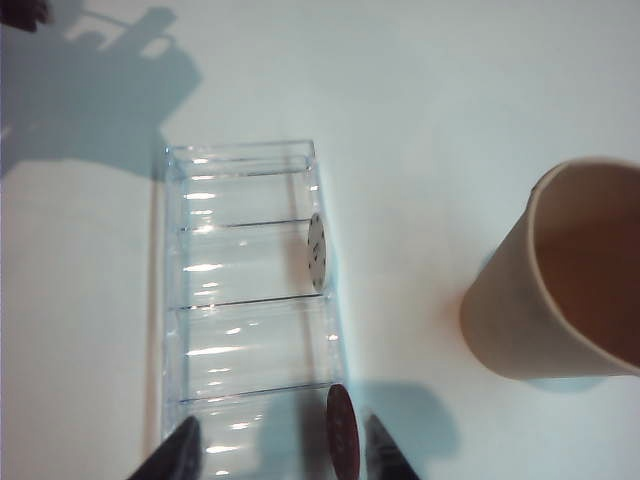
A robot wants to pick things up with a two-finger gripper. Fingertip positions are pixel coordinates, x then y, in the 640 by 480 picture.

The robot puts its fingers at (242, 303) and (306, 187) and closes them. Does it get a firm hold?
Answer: No

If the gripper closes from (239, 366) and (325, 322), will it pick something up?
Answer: No

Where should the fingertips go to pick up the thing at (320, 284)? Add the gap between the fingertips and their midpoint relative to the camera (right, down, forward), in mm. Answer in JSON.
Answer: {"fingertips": [[287, 265], [348, 256]], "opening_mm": 30, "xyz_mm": [-4, 11, 224]}

